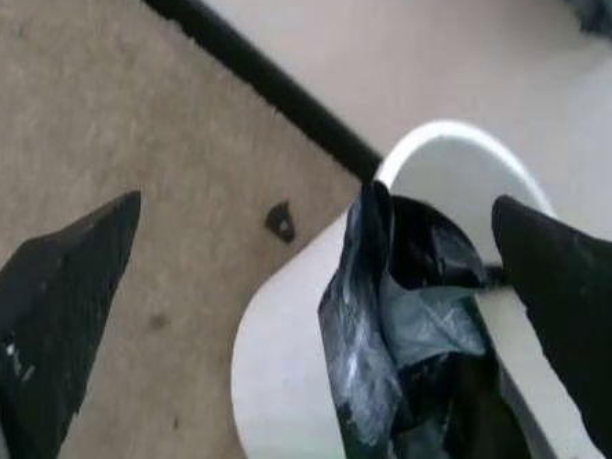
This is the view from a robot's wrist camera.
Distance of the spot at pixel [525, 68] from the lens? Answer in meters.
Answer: ~0.563 m.
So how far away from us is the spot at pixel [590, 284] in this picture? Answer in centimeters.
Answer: ~9.3 cm.
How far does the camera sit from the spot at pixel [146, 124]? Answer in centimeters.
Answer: ~53.5 cm.
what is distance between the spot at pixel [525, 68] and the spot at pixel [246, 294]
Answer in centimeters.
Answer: ~40.7 cm.
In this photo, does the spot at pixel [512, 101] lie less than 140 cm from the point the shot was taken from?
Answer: Yes.
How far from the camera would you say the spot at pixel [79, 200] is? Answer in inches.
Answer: ~18.1 in.
